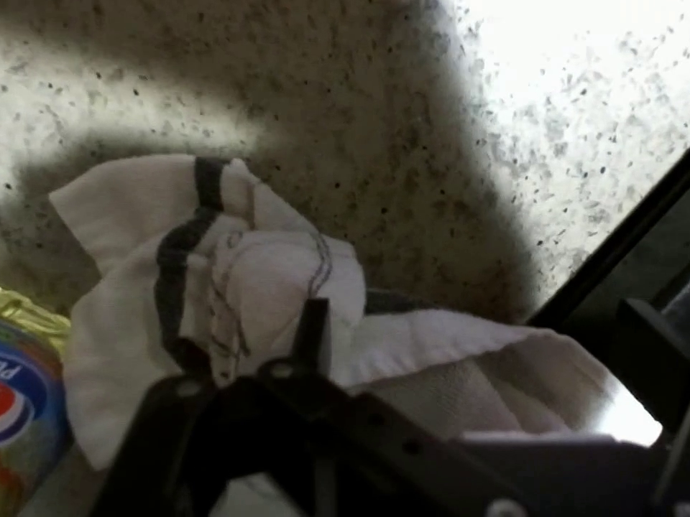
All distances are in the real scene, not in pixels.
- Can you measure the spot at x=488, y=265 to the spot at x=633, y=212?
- 66 mm.
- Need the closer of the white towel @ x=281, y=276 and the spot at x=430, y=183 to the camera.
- The white towel @ x=281, y=276.
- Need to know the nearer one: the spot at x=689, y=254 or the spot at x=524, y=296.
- The spot at x=689, y=254.
